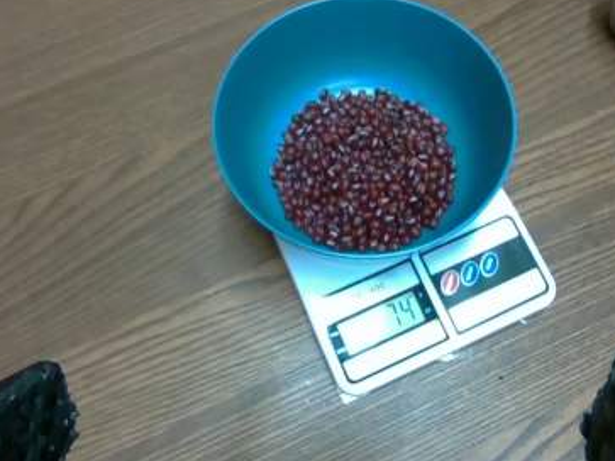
For alignment with the round teal-blue bowl at <356, 43>, what lateral step should the arm take? Answer: 0.010 m right
Would moving the gripper 0.13 m in its pointing direction leave it still before the round teal-blue bowl at <356, 43>? (Y/N) Answer: Y
from the fingertips, is the display at <393, 316> under 0.1 m away
(Y/N) Answer: N
